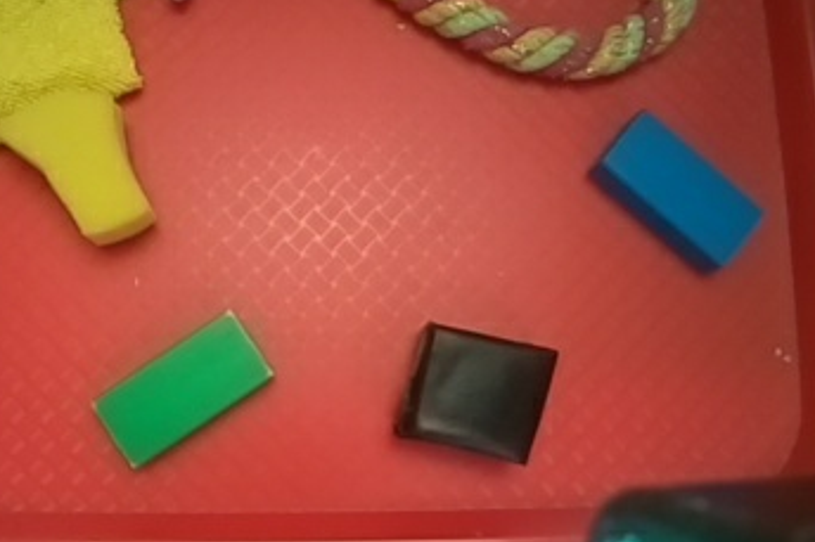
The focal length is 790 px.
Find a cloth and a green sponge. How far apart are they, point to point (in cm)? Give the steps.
Cloth: pixel (1, 17), depth ≈ 27.9 cm
Green sponge: pixel (183, 389), depth ≈ 27.9 cm
Gap across the image ≈ 15.1 cm
Depth gap = 27.9 − 27.9 = 0.0 cm
Straight-line distance = √(gap across the image² + depth gap²) = √(15.1² + 0.0²) = 15.1 cm
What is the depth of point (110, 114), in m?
0.276
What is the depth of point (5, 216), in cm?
29.4
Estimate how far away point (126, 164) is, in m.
0.275
